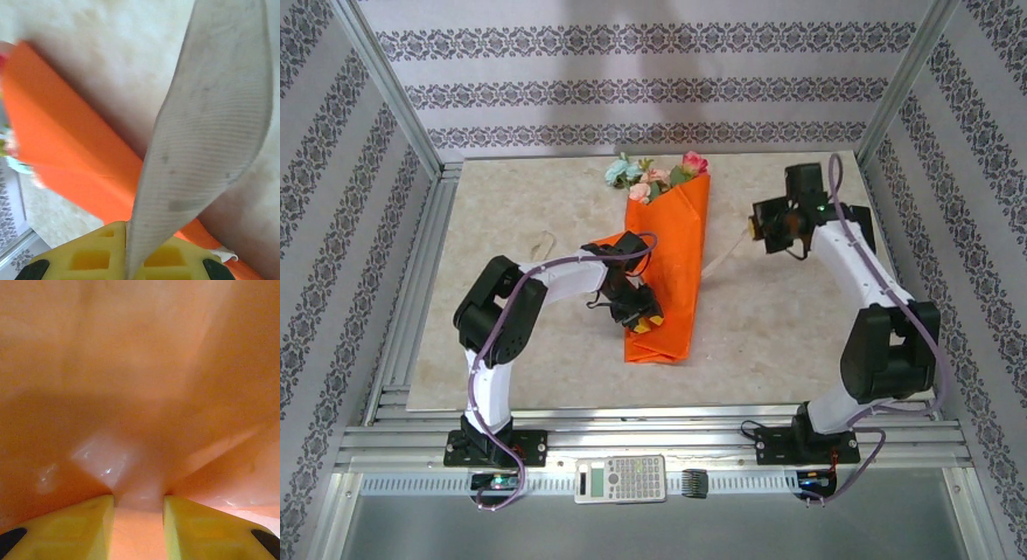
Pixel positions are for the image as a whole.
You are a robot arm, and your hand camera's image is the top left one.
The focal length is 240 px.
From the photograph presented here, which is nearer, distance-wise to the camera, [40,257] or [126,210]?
[40,257]

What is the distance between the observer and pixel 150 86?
0.826 ft

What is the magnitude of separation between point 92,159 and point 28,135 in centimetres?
8.7

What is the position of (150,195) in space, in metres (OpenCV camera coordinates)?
(0.002, 0.013, 0.058)

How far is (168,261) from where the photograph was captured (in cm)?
7.2

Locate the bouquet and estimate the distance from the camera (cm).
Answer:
(68, 153), 24.4 cm

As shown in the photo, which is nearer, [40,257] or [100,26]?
[40,257]

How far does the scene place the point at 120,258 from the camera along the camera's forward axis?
0.210ft

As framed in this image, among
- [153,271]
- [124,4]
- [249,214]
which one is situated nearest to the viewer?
[153,271]

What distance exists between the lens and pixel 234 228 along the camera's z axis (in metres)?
0.274

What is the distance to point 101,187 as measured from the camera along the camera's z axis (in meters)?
0.252

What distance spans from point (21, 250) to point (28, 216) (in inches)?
6.79

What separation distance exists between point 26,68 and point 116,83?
0.104 m

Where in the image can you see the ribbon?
(207, 128)

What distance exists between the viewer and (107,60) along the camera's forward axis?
26.8 centimetres

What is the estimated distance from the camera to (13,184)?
63.9 centimetres

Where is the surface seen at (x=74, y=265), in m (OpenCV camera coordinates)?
(-0.019, 0.036, 0.066)

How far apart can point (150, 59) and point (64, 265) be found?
211 mm

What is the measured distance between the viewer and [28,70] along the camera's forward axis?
263 mm
